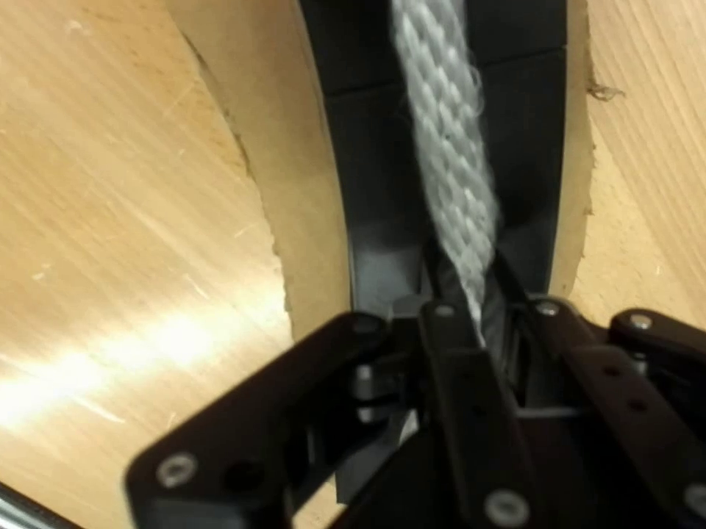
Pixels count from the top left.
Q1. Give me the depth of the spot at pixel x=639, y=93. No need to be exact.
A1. 214 mm

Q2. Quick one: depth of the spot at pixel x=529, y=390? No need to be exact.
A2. 121 mm

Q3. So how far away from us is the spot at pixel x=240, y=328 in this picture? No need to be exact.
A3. 252 mm

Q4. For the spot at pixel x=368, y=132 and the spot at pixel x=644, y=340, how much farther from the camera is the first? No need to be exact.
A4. 30 mm

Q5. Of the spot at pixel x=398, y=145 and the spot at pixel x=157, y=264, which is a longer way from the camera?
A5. the spot at pixel x=157, y=264

